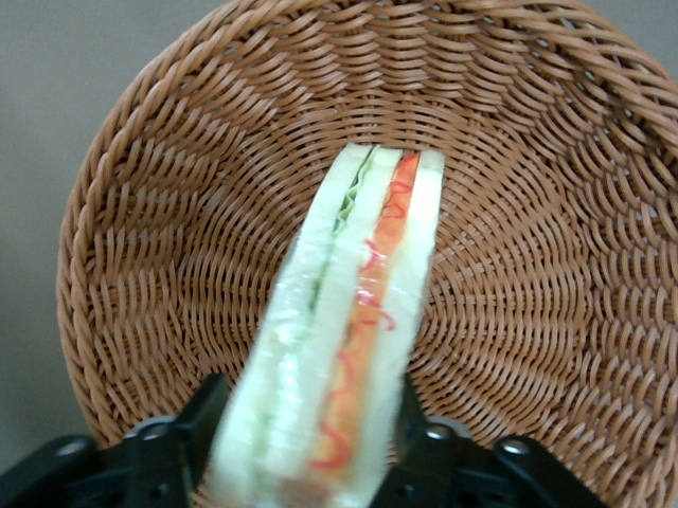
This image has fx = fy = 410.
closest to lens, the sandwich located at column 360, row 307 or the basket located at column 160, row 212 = the sandwich
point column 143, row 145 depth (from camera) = 18 centimeters
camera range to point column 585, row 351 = 21 centimeters
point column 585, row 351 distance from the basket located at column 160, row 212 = 23 centimeters
